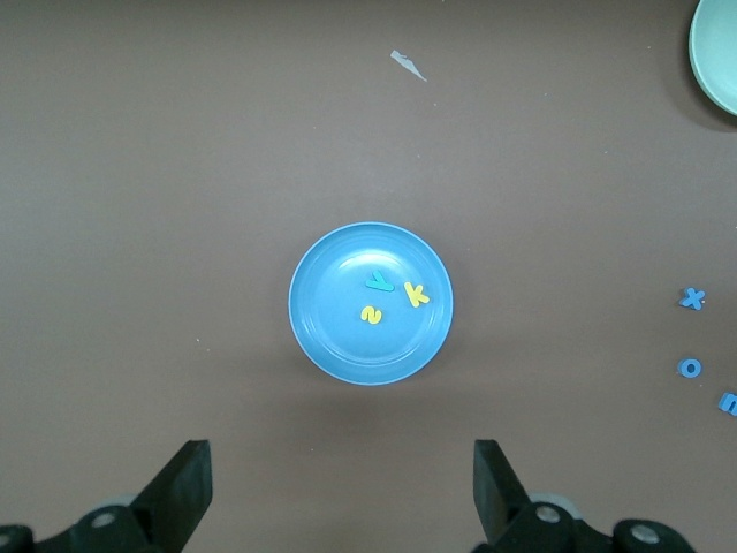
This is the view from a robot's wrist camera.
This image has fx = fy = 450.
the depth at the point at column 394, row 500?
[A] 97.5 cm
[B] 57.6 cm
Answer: B
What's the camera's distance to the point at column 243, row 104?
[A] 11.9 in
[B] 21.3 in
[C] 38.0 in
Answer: B
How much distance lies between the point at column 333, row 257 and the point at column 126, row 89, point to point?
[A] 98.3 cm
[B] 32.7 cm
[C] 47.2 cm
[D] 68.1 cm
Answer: B
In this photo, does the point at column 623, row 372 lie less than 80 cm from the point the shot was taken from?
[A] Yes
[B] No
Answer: A
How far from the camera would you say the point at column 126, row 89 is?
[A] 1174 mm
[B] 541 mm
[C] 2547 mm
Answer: B
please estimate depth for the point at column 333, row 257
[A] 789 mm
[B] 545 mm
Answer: B
